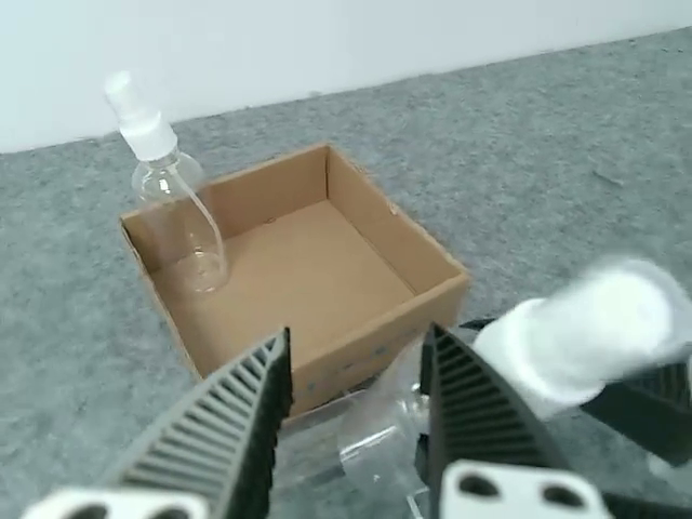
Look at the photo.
<question>What's the range from the camera to the box at (291, 271), in cm? Reply in plain English.</question>
<answer>Somewhere near 40.6 cm.</answer>
<question>What's the depth of the spot at pixel (72, 77) in this frame, in cm? Reply in plain English.</question>
<answer>Its depth is about 48.6 cm.</answer>
<question>Find the distance between the spot at pixel (39, 180) and the camera. In cm, please. Reply in plain English.</question>
<answer>Around 46.8 cm.</answer>
<question>What's the camera depth reading for the spot at pixel (671, 64), in cm? Reply in plain English.</question>
<answer>Roughly 59.1 cm.</answer>
<question>Tell me the distance from the camera to the spot at pixel (436, 72). In cm, please. Reply in plain English.</question>
<answer>Looks like 60.8 cm.</answer>
